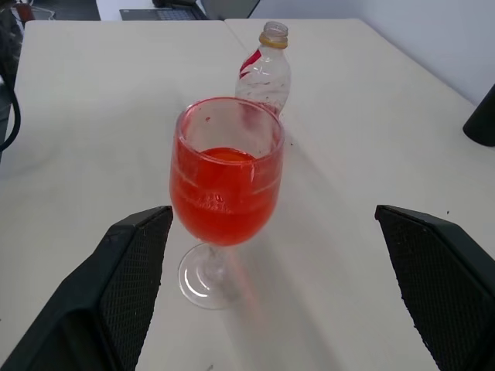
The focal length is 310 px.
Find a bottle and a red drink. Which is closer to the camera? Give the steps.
Bottle: at (265, 74), depth ≈ 33.0 cm
Red drink: at (223, 198), depth ≈ 16.7 cm
Depths: 16.7 < 33.0
Closer to the camera: red drink
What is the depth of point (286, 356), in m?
0.24
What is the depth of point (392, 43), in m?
0.75
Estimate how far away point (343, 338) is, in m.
0.26
